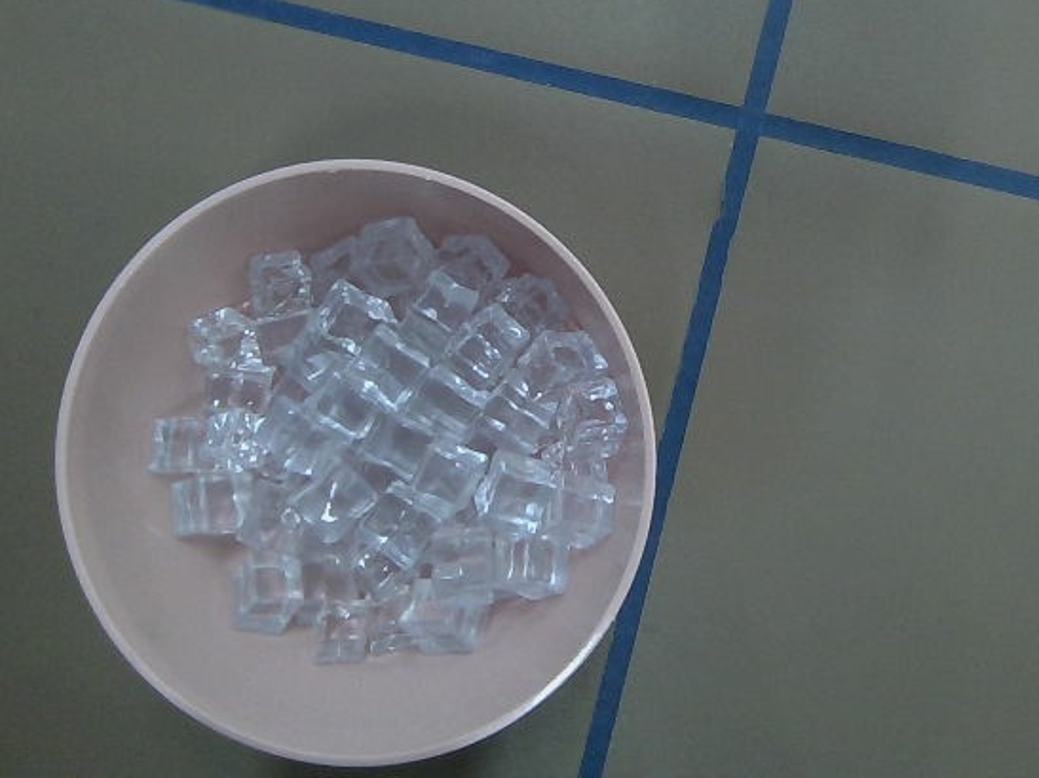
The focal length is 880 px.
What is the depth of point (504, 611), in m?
0.34
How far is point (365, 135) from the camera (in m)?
0.39
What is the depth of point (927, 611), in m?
0.38
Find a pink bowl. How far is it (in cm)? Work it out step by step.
Position in the image: (158, 589)
Endpoints: (57, 462), (654, 462)
Apparent size = 654 - 57 = 597 px
Physical size ≈ 20.1 cm
Depth = focal length · physical size / apparent size = 880 · 20.1 / 597 = 29.6 cm
